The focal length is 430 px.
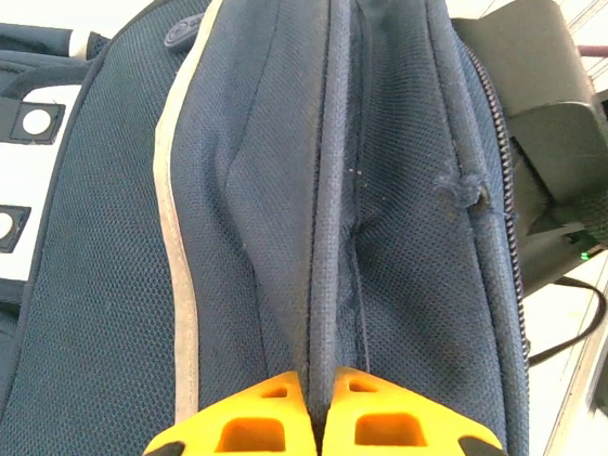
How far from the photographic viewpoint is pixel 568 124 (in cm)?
11.4

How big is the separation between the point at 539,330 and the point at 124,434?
40.9 centimetres

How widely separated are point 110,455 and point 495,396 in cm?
11.2

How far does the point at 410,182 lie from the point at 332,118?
29 mm

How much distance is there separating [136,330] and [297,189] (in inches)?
3.07

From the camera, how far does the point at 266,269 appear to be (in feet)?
0.33

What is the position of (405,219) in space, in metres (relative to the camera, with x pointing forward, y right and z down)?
(0.102, 0.025, -0.002)

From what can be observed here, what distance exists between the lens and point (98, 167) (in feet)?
0.51

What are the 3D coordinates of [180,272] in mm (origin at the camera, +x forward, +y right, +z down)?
(122, -35, 13)

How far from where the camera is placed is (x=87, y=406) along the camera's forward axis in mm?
135

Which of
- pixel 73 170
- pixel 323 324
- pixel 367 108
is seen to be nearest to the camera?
pixel 323 324

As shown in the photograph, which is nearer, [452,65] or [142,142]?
[452,65]

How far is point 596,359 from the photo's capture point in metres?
0.42

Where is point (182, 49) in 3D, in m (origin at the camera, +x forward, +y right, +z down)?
(0.150, -0.042, -0.062)

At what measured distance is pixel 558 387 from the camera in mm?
397

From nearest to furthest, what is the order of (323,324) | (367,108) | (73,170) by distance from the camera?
(323,324), (367,108), (73,170)

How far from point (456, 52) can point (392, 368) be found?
0.245ft

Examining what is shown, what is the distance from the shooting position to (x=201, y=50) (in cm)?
12.9

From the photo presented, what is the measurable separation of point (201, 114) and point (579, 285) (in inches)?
18.87

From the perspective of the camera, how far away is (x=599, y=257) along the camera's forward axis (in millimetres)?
490

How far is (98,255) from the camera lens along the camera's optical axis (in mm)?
146

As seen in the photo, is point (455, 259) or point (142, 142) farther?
point (142, 142)
